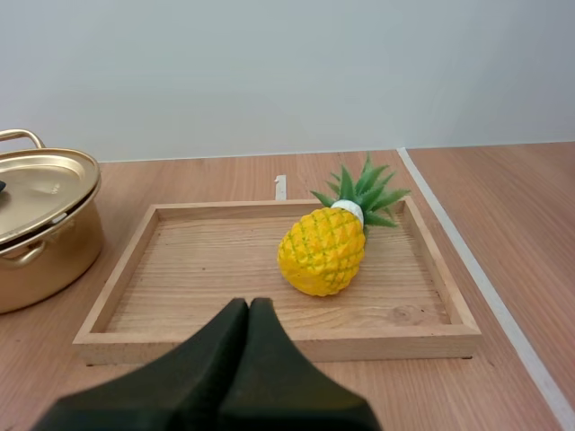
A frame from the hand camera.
- Please determine how far apart pixel x=180, y=365 and the wooden tray at x=216, y=269 are. (Unit: centimeters) Use a full sentence.
- As the crow flies, pixel x=180, y=365 to the wooden tray at x=216, y=269 is 23.0 centimeters.
- Depth estimate for pixel x=43, y=263, please. (Unit: centimeters) Use a full sentence.
- Pixel x=43, y=263 has a depth from the camera of 26.2 centimeters.
- I need to know which is nearer the camera, pixel x=164, y=25 or the wooden tray at x=216, y=269. Use a full sentence.
- Looking at pixel x=164, y=25 and the wooden tray at x=216, y=269, what sits nearer the lens is the wooden tray at x=216, y=269.
